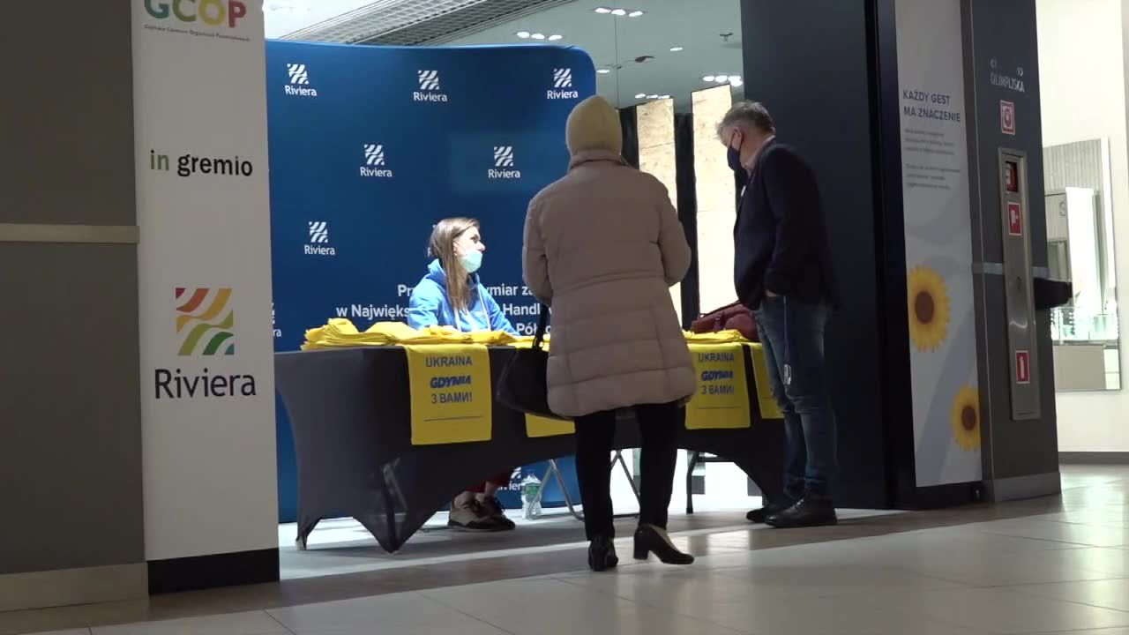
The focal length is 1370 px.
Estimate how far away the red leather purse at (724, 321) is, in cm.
669.9
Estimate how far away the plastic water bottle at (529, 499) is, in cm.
727.7
